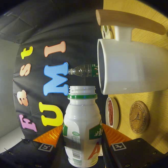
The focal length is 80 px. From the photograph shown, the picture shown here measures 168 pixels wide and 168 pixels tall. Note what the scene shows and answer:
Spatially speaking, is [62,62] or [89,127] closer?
[89,127]

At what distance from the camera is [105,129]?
0.103 m

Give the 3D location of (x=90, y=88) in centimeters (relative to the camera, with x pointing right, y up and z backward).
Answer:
(0.7, -0.6, -9.8)

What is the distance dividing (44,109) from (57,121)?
0.686ft

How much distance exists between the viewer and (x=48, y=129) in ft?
2.569

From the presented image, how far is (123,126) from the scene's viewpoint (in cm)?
22.2

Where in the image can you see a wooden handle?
[131, 21]

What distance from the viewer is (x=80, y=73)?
30.6 centimetres

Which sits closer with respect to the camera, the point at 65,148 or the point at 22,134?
the point at 65,148

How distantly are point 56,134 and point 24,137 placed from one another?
1.464 meters

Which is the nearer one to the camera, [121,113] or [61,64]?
[121,113]

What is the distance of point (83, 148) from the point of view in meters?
0.079

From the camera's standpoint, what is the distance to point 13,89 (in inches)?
37.41

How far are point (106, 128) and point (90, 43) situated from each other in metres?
0.852

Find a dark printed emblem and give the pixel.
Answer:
(139,117)

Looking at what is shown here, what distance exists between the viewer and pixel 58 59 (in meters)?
0.814

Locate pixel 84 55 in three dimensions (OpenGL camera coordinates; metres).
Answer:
(0.003, 0.313, -0.765)

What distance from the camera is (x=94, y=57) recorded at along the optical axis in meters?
0.748

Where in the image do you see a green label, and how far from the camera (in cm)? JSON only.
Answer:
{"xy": [94, 70], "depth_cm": 28.3}

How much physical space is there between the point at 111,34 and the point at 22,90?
1156 millimetres
